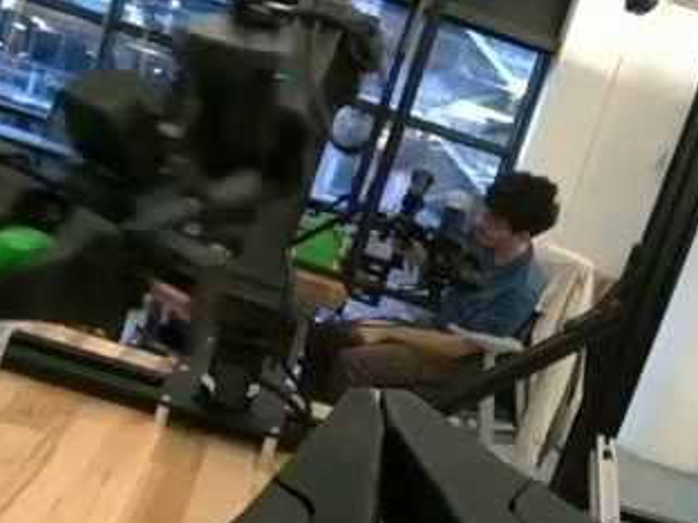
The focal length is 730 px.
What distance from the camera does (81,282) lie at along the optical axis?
348mm

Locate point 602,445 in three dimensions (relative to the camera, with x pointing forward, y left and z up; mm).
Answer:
(716, -250, -183)

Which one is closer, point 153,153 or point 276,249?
point 153,153

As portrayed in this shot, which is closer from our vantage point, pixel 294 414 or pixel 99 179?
pixel 99 179

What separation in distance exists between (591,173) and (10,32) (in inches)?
140.38

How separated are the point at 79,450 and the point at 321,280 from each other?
1.48 m

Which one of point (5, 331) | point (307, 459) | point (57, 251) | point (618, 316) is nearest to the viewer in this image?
point (307, 459)

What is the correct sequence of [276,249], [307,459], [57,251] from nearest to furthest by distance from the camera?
[307,459] → [57,251] → [276,249]

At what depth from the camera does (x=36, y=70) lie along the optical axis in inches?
172.18

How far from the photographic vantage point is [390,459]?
8.6cm

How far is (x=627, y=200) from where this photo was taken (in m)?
4.30

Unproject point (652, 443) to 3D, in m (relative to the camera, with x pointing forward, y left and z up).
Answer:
(3.877, -1.613, -0.977)

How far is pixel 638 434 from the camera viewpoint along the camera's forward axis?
3885mm

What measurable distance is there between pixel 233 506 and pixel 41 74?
4.42 metres

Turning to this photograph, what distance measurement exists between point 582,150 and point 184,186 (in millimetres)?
4207

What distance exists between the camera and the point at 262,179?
476mm

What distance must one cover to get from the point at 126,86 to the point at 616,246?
168.96 inches

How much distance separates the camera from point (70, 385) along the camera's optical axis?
26.94 inches

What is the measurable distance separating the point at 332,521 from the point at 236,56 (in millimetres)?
362

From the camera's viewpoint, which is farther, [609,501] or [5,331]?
[609,501]

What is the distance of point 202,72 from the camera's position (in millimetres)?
398

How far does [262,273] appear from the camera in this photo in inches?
25.25

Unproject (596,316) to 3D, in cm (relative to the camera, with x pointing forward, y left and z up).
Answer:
(71.1, -23.9, -5.4)
